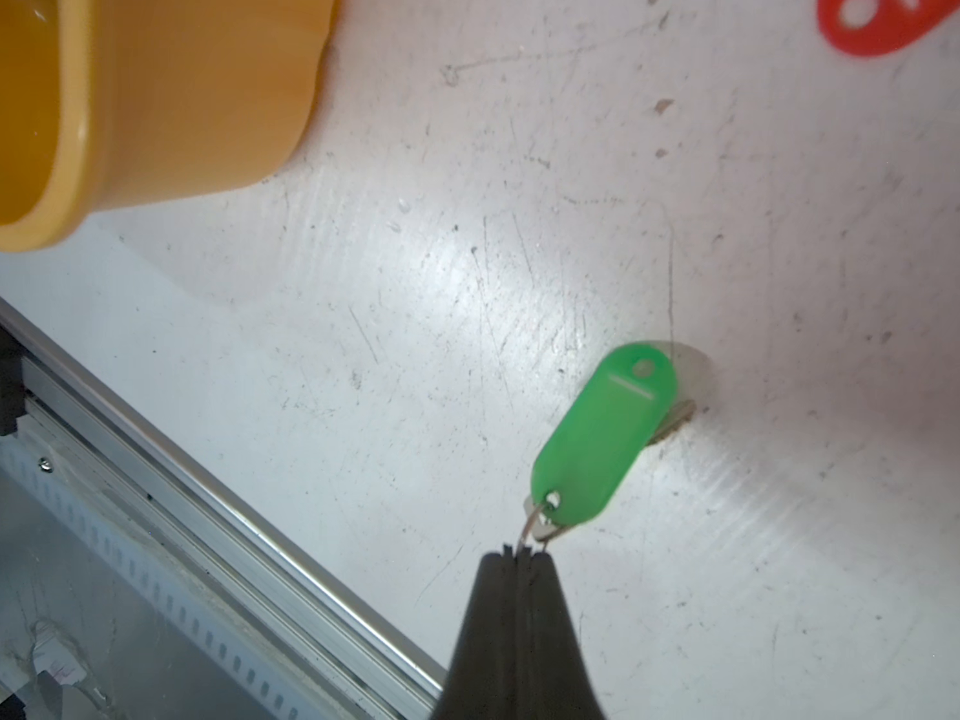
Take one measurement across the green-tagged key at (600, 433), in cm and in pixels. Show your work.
Physical size ≈ 2.1 cm
Edges: (568, 411), (636, 457)
Size in pixels = √((636 − 568)² + (457 − 411)²) = 82 px
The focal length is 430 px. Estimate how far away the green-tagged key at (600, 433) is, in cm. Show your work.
Depth = focal length × physical size ÷ size in pixels = 430 × 2.1 ÷ 82 = 11.0 cm
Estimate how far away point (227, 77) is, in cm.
9.7
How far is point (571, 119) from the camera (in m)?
0.110
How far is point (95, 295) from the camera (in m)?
0.204
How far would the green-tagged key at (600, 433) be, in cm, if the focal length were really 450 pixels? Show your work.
Depth = focal length × physical size ÷ size in pixels = 450 × 2.1 ÷ 82 = 11.5 cm
